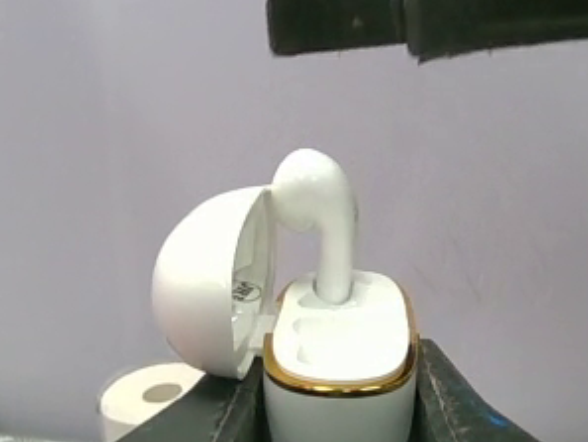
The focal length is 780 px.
What depth does the camera see the spot at pixel (x=119, y=367) at? Answer in a sentence.
Answer: The z-distance from the camera to the spot at pixel (x=119, y=367) is 84.4 cm.
How much distance separates the camera from the spot at pixel (x=119, y=423)? Answer in a sentence.
Answer: The spot at pixel (x=119, y=423) appears at a camera distance of 67.5 cm.
What's the depth of the spot at pixel (x=416, y=254) in this frame? Answer in a sentence.
Answer: The spot at pixel (x=416, y=254) sits 72.9 cm from the camera.
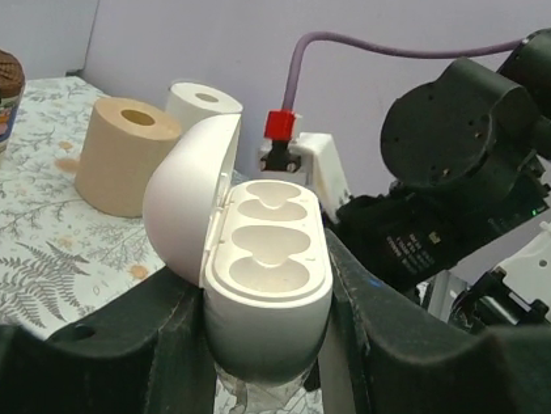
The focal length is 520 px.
What depth does the camera see the spot at pixel (x=111, y=76) at? Answer in a sentence.
Answer: The z-distance from the camera to the spot at pixel (x=111, y=76) is 94.8 cm.
How much distance separates the camera from the spot at pixel (x=515, y=121)? Answer in a sentence.
Answer: The spot at pixel (x=515, y=121) appears at a camera distance of 25.3 cm.
What's the depth of the spot at pixel (x=89, y=53) in this frame? Answer in a sentence.
Answer: The spot at pixel (x=89, y=53) sits 95.7 cm from the camera.
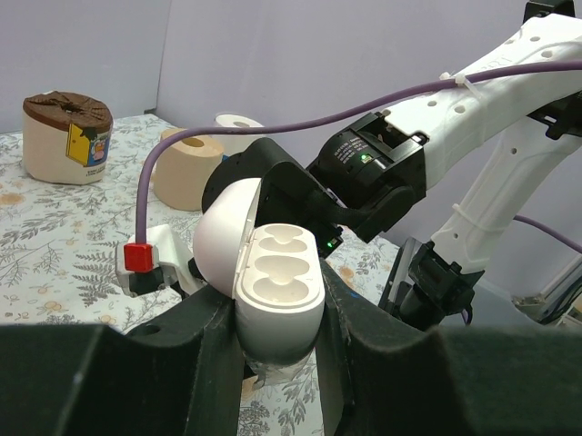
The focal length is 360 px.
What depth does the camera see the spot at pixel (x=98, y=163) at? Answer in a sentence.
Answer: The z-distance from the camera to the spot at pixel (x=98, y=163) is 57.8 cm.
How much distance separates the camera from the spot at pixel (x=265, y=319)? Answer in a sentence.
Answer: The spot at pixel (x=265, y=319) appears at a camera distance of 8.6 cm.
What's the depth of the spot at pixel (x=113, y=322) in this frame? Answer in a sentence.
Answer: The spot at pixel (x=113, y=322) sits 39.6 cm from the camera.
